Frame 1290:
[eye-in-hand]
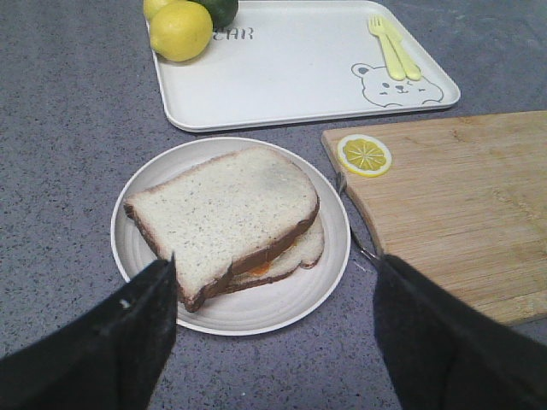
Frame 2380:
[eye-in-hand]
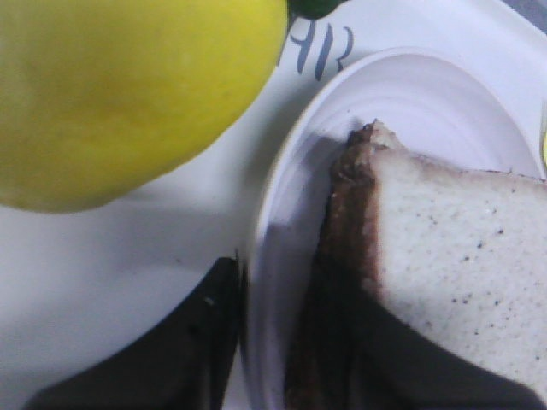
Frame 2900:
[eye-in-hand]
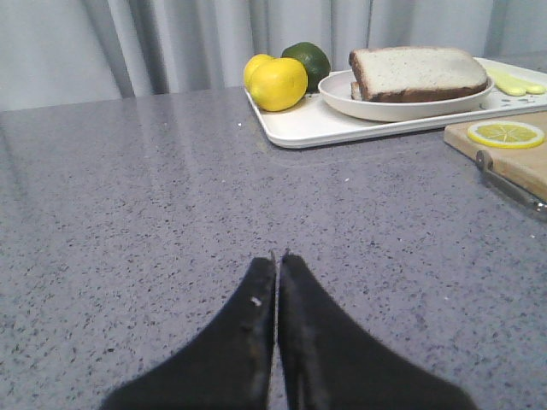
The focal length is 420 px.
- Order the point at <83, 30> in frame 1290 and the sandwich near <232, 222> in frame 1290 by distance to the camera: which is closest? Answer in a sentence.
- Of the point at <83, 30> in frame 1290 and the sandwich near <232, 222> in frame 1290, the lower depth value goes to the sandwich near <232, 222> in frame 1290.
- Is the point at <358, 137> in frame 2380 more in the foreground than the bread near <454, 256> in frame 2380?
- Nope
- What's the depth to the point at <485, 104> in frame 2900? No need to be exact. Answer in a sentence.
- The point at <485, 104> in frame 2900 lies at roughly 50 cm from the camera.
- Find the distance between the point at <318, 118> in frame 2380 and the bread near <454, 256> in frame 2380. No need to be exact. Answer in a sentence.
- The straight-line distance between the point at <318, 118> in frame 2380 and the bread near <454, 256> in frame 2380 is 7 cm.
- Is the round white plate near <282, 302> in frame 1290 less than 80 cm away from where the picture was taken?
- Yep
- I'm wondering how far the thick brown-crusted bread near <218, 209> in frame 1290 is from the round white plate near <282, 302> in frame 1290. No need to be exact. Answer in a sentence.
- The straight-line distance between the round white plate near <282, 302> in frame 1290 and the thick brown-crusted bread near <218, 209> in frame 1290 is 9 cm.
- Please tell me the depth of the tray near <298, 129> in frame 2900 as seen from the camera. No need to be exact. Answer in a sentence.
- The tray near <298, 129> in frame 2900 has a depth from the camera of 47 cm.
